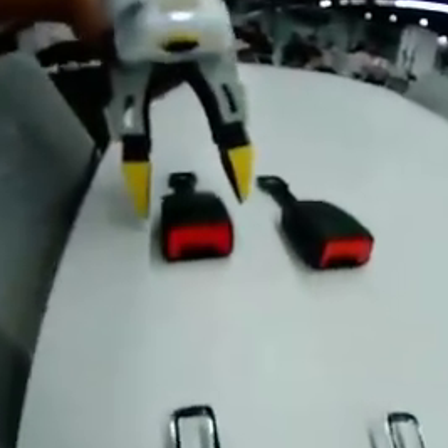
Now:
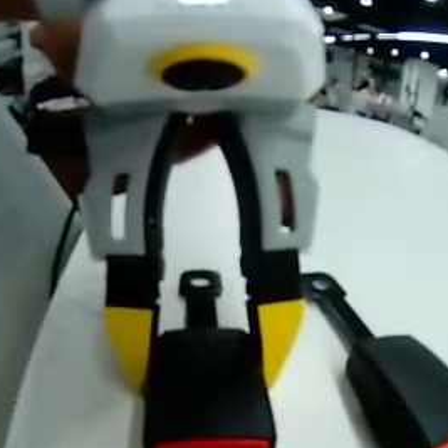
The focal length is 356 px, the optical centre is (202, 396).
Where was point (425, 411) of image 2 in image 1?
[325, 225]
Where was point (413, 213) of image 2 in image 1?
[365, 148]
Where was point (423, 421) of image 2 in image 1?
[323, 228]
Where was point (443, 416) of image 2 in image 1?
[337, 230]
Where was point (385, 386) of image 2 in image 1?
[300, 219]
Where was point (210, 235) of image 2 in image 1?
[196, 158]
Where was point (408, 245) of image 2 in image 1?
[351, 166]
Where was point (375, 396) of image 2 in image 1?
[296, 227]
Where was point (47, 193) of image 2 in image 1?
[75, 132]
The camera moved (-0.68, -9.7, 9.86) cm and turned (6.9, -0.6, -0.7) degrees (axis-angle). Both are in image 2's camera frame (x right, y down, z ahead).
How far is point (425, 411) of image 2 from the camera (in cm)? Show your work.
Match in image 1: (325, 225)
Lens distortion: too large to triangulate
Estimated depth ~ 13.1 cm
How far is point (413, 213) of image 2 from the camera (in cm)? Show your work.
Match in image 1: (365, 148)
Lens distortion: too large to triangulate
Estimated depth ~ 34.8 cm
